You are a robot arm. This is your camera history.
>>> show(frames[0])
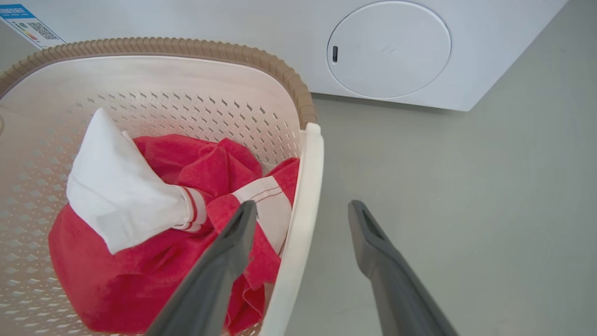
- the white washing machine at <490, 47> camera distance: 21.1 centimetres
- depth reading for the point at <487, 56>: 22.0 centimetres
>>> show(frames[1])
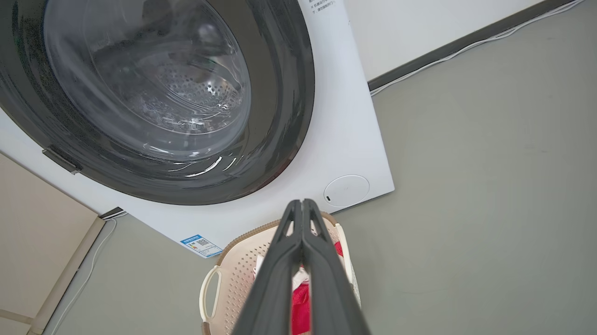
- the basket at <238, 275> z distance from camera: 57.0 centimetres
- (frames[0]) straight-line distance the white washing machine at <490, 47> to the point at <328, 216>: 23.3 centimetres
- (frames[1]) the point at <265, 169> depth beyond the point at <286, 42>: 15.4 centimetres
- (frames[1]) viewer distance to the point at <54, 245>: 114.6 centimetres
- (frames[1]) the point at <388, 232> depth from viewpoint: 55.8 centimetres
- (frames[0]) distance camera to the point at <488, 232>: 25.9 centimetres
